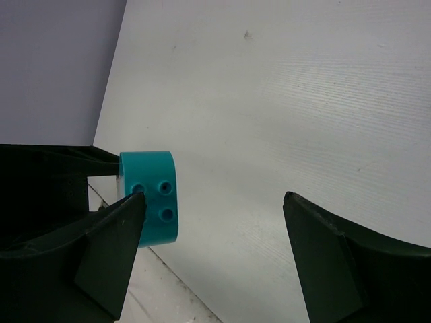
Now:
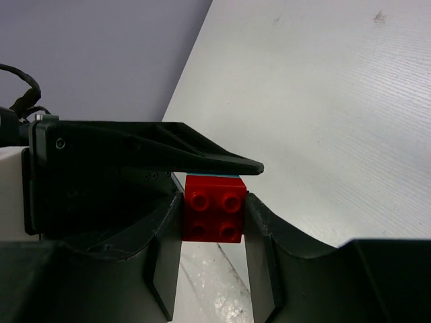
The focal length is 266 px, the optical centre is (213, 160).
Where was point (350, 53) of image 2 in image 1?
[234, 66]
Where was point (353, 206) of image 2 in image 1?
[261, 189]
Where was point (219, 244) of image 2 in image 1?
[162, 260]
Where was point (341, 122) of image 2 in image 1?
[238, 123]
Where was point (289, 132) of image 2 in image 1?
[201, 141]
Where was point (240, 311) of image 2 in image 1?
[194, 319]
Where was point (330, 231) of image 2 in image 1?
[249, 217]
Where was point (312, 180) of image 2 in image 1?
[227, 177]
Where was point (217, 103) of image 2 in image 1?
[138, 129]
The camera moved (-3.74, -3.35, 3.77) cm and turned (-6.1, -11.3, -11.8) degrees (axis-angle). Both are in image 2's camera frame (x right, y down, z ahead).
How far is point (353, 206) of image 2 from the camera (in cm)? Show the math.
In image 1: (261, 189)
Lens distortion: small
With the camera's turn undone = (261, 189) rotated by (6.1, 11.3, 11.8) degrees = (312, 177)
Disparity in x = 312 − 353 = -41 px
Pixels from centre = 312 − 213 = 99 px
Depth = (focal length × move right − pixels from centre × move ahead) ÷ disparity = (266 × (-3.74) − 99 × 3.77) ÷ (-41) = (-994.84 − 373.23) ÷ (-41) = -1368.07 ÷ (-41) = 33.4 cm
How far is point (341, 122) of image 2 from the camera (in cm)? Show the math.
In image 1: (238, 123)
Lens distortion: small
With the camera's turn undone = (238, 123) rotated by (6.1, 11.3, 11.8) degrees = (304, 103)
Disparity in x = 304 − 341 = -37 px
Pixels from centre = 304 − 213 = 91 px
Depth = (focal length × move right − pixels from centre × move ahead) ÷ disparity = (266 × (-3.74) − 91 × 3.77) ÷ (-37) = (-994.84 − 343.07) ÷ (-37) = -1337.91 ÷ (-37) = 36.2 cm
